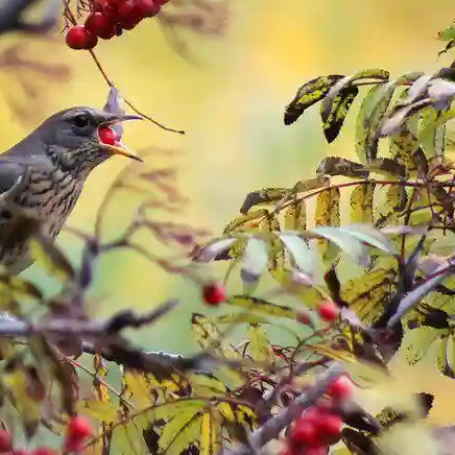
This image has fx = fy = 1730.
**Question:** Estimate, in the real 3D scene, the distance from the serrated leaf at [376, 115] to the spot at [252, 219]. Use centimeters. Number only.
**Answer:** 8.3

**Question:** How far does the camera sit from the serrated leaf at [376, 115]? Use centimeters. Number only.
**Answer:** 88.9

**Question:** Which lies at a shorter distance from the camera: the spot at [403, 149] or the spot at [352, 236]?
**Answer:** spot at [352, 236]

